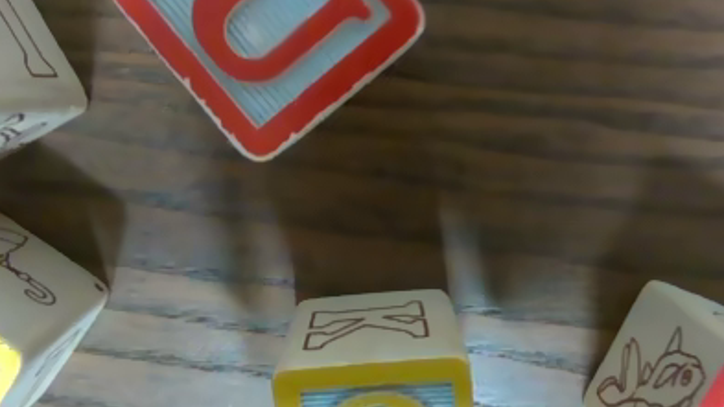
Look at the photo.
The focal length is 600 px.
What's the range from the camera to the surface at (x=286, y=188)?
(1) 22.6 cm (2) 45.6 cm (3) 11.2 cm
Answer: 3
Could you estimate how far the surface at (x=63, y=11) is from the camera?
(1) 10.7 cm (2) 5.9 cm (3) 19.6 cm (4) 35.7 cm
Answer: 1
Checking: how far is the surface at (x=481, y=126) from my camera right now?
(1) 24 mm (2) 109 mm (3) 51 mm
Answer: 2
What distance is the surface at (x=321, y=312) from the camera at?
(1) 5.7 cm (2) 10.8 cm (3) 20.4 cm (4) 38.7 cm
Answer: 2
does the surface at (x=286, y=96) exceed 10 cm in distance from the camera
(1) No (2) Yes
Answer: 1
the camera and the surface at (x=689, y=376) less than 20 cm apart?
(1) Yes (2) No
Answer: 1
